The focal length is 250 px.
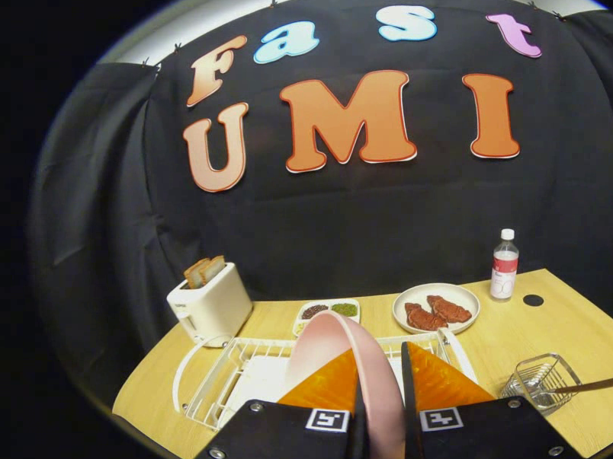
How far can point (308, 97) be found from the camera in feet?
2.019

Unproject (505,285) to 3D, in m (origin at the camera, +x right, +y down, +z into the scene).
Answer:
(0.439, 0.147, 0.416)

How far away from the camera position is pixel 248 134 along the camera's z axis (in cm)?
70.1

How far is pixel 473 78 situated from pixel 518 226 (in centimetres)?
52.1

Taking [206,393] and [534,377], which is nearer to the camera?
[534,377]

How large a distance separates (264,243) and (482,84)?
33.48 inches

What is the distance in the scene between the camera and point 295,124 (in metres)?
0.649

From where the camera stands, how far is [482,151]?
507 millimetres

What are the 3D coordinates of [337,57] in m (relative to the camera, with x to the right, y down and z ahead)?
(0.035, -0.571, 0.556)

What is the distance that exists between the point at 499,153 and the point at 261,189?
687 millimetres

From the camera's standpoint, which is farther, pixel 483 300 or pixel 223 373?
pixel 483 300

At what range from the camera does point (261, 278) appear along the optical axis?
83.3cm

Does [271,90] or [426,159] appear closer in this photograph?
[426,159]

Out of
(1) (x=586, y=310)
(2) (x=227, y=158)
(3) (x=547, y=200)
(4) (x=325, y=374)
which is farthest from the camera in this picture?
(2) (x=227, y=158)

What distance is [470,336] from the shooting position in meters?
0.365

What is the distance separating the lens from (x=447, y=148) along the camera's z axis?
53.9cm

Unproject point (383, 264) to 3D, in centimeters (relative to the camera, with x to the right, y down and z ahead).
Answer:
(21.6, 11.5, 68.1)

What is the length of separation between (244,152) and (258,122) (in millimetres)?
110

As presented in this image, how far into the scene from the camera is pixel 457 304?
1.555 ft

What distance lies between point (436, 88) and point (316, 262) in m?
0.670

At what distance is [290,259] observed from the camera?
773 mm

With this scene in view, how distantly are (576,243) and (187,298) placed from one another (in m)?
1.116

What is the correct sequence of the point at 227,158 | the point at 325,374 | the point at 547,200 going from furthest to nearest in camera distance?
1. the point at 227,158
2. the point at 547,200
3. the point at 325,374
